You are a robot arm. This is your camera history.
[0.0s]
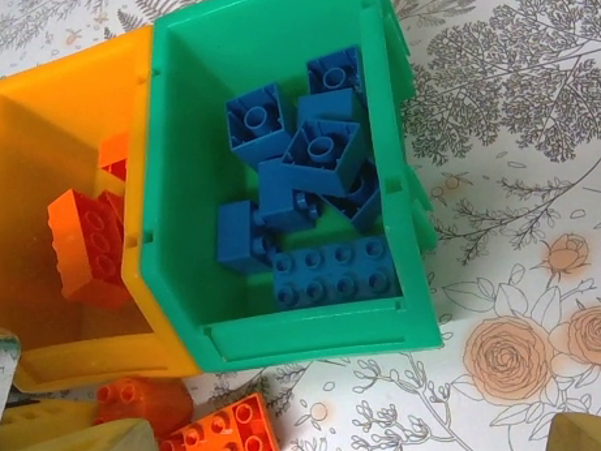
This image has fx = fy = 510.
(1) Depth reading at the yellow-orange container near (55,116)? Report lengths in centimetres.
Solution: approximately 33.7 centimetres
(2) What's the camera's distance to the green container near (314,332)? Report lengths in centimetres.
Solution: approximately 22.6 centimetres
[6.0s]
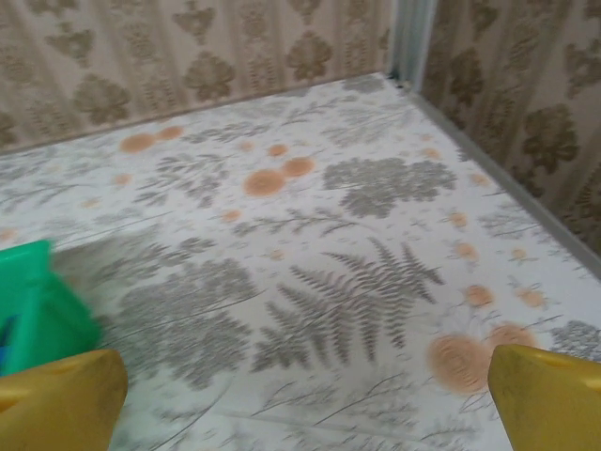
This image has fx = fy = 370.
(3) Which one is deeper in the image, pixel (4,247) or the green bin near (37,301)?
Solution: pixel (4,247)
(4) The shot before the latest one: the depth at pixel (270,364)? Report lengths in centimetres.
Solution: approximately 24.1 centimetres
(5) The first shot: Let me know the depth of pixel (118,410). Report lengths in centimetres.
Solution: approximately 25.8 centimetres
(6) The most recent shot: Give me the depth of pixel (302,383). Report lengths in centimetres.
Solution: approximately 24.0 centimetres
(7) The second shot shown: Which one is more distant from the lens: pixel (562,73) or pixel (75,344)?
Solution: pixel (562,73)
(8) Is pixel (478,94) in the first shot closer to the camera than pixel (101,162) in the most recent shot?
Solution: yes
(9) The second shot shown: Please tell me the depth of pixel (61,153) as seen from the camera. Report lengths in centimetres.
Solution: approximately 43.6 centimetres
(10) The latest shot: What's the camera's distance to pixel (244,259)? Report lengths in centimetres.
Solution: approximately 31.1 centimetres
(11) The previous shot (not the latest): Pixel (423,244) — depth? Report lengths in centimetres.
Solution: approximately 24.3 centimetres
